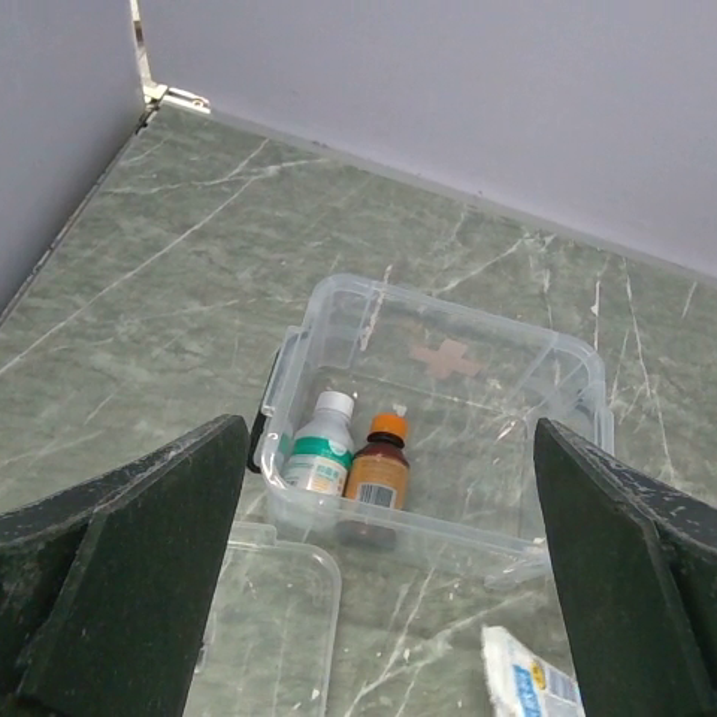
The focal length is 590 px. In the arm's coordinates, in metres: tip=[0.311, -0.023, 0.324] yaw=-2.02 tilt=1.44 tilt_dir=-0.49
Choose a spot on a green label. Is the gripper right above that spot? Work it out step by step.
Green label: at (305, 447)
Going straight down, the gripper lands at: (299, 620)
Error right in the image ≈ -0.011 m
Error up in the image ≈ 0.109 m
Image right, in the arm's axes = (cos(yaw), sin(yaw)) = (cos(-2.02), sin(-2.02)) = (-0.434, -0.901)
Image up, in the arm's axes = (-sin(yaw), cos(yaw)) = (0.901, -0.434)
Move = error right × image right + error up × image up = -0.011 × (-0.434, -0.901) + 0.109 × (0.901, -0.434) = (0.103, -0.037) m
Target = tip + move = (0.311, -0.023) + (0.103, -0.037) = (0.414, -0.060) m
Distance to move = √(0.103² + (-0.037)²) = 0.109 m
Lined up (within 0.02 m)? 0.109 ≥ 0.02, so no
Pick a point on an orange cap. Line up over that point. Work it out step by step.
Orange cap: at (386, 421)
Going straight down, the gripper lands at: (299, 620)
Error right in the image ≈ 0.048 m
Error up in the image ≈ 0.140 m
Image right, in the arm's axes = (cos(yaw), sin(yaw)) = (cos(-2.02), sin(-2.02)) = (-0.434, -0.901)
Image up, in the arm's axes = (-sin(yaw), cos(yaw)) = (0.901, -0.434)
Move = error right × image right + error up × image up = 0.048 × (-0.434, -0.901) + 0.140 × (0.901, -0.434) = (0.105, -0.104) m
Target = tip + move = (0.311, -0.023) + (0.105, -0.104) = (0.416, -0.127) m
Distance to move = √(0.105² + (-0.104)²) = 0.148 m
Already lined up (within 0.02 m)? 0.148 ≥ 0.02, so no
